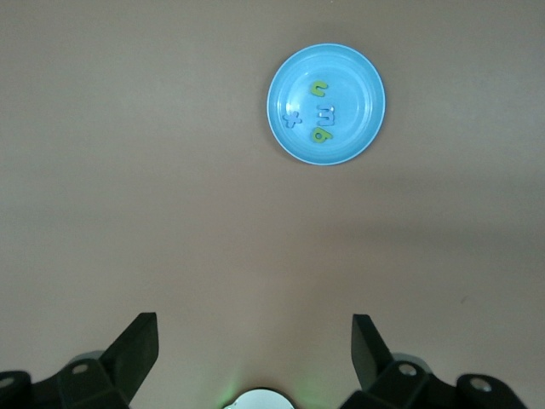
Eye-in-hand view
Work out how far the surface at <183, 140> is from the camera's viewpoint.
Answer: Depth: 24.2 inches.
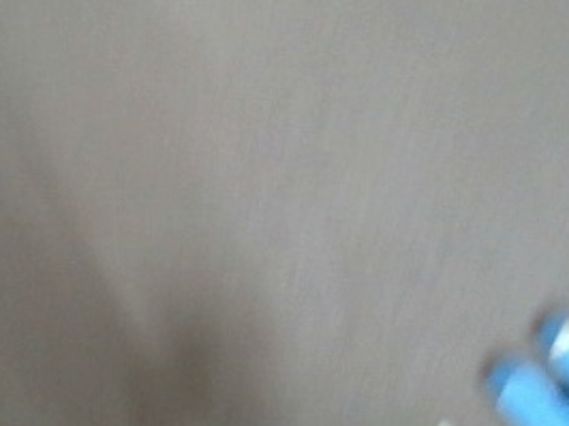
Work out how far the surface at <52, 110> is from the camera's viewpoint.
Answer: Depth: 6.2 inches.
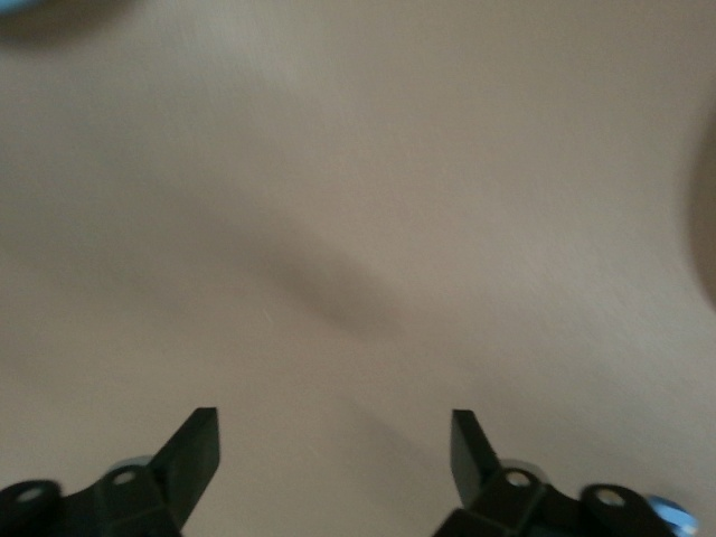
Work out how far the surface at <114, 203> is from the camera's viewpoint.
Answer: Depth: 9.3 inches.
